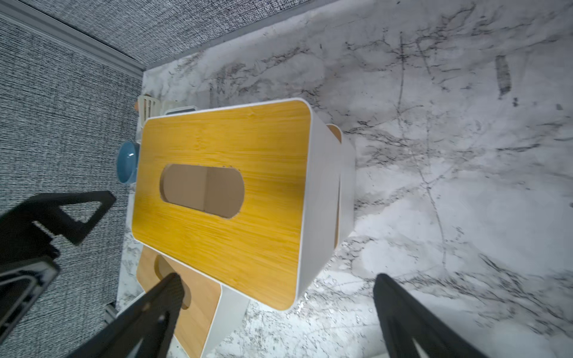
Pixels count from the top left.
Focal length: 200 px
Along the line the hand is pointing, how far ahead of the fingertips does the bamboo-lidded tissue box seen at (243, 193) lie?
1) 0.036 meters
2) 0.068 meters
2) 0.068 meters
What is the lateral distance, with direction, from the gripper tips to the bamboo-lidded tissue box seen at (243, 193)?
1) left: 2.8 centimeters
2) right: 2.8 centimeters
1) left: 2.8 centimeters
